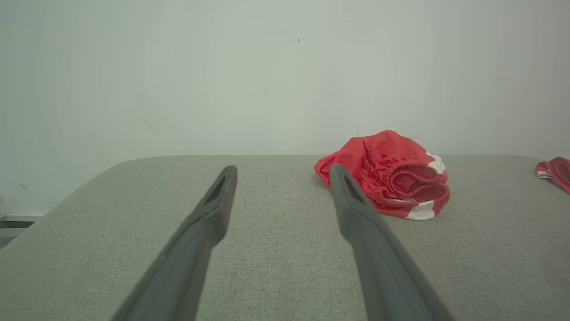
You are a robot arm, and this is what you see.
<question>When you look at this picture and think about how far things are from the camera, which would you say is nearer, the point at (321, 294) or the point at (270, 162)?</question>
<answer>point at (321, 294)</answer>
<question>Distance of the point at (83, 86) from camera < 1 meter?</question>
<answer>yes</answer>
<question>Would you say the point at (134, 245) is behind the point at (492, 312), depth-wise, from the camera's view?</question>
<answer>yes</answer>
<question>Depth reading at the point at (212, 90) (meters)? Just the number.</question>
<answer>0.62</answer>
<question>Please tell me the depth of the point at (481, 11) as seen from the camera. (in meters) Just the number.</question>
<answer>0.58</answer>
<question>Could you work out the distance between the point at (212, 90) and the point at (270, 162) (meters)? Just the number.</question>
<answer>0.29</answer>
